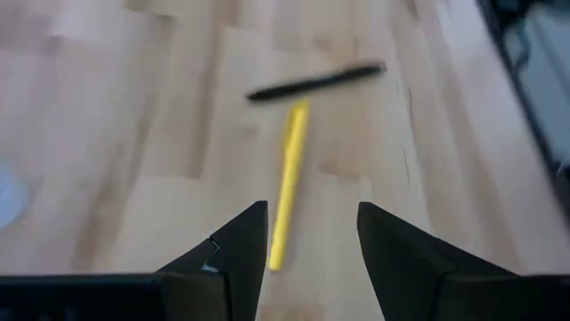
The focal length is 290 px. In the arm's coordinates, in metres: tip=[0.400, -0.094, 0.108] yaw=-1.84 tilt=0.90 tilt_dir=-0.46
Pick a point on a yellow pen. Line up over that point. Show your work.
Yellow pen: pixel (287, 184)
Going straight down, the gripper lands at: (270, 262)
Error right in the image ≈ 0.010 m
Error up in the image ≈ 0.055 m
Image right, in the arm's axes = (cos(yaw), sin(yaw)) = (cos(-1.84), sin(-1.84)) = (-0.266, -0.964)
Image up, in the arm's axes = (-sin(yaw), cos(yaw)) = (0.964, -0.266)
Move = error right × image right + error up × image up = 0.010 × (-0.266, -0.964) + 0.055 × (0.964, -0.266) = (0.050, -0.024) m
Goal = tip + move = (0.400, -0.094) + (0.050, -0.024) = (0.450, -0.118) m
Length of the move = √(0.050² + (-0.024)²) = 0.055 m
Lined up before the move (within 0.02 m)? 0.055 ≥ 0.02, so no
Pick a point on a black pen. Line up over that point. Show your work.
Black pen: pixel (315, 82)
Going straight down, the gripper lands at: (270, 262)
Error right in the image ≈ 0.034 m
Error up in the image ≈ 0.157 m
Image right, in the arm's axes = (cos(yaw), sin(yaw)) = (cos(-1.84), sin(-1.84)) = (-0.266, -0.964)
Image up, in the arm's axes = (-sin(yaw), cos(yaw)) = (0.964, -0.266)
Move = error right × image right + error up × image up = 0.034 × (-0.266, -0.964) + 0.157 × (0.964, -0.266) = (0.142, -0.075) m
Goal = tip + move = (0.400, -0.094) + (0.142, -0.075) = (0.542, -0.169) m
Length of the move = √(0.142² + (-0.075)²) = 0.161 m
Lined up before the move (within 0.02 m)? 0.161 ≥ 0.02, so no
